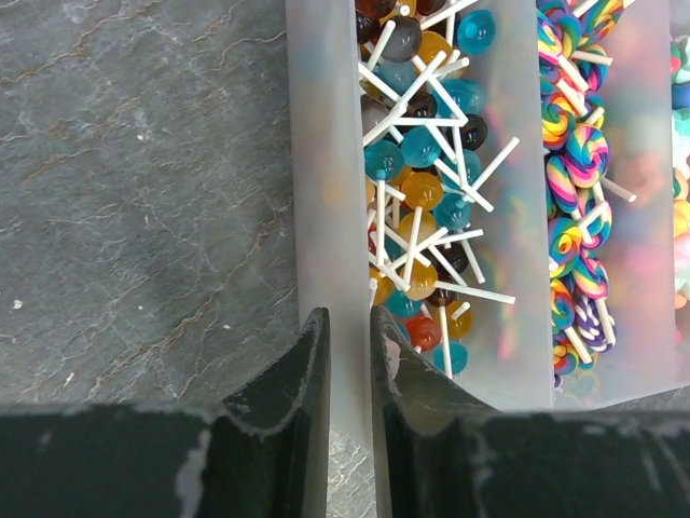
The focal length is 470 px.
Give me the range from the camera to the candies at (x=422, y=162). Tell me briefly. Somewhere near 15.8 cm.
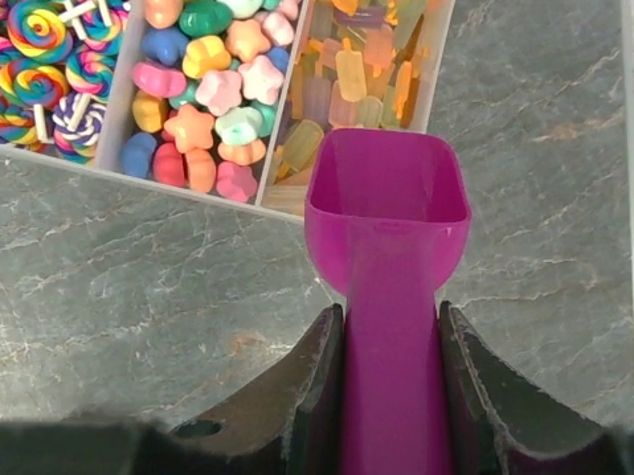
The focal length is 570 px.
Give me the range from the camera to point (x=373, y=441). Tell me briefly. Somewhere near 10.4 cm.
